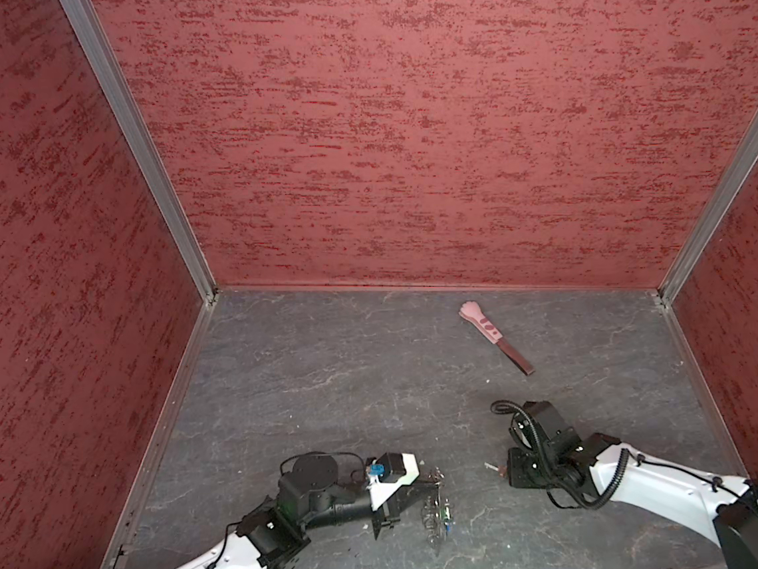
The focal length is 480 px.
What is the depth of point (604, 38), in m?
0.82
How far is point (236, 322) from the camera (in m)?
1.18
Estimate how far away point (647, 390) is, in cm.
105.3
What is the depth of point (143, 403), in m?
0.99
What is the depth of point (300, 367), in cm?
108.3
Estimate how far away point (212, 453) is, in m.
0.94
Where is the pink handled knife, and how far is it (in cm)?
(470, 311), 115.5 cm
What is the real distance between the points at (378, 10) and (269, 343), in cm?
70.5
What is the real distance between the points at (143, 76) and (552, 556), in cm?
112.2
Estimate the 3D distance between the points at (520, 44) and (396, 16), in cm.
21.3
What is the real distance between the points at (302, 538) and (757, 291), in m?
0.96
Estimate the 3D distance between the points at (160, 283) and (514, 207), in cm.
80.2
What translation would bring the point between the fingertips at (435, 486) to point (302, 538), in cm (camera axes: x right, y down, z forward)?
-17.6, 3.5, -10.0
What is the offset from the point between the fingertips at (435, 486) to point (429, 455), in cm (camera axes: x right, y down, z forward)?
-0.3, 0.9, 22.4
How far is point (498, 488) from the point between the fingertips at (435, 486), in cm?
23.0
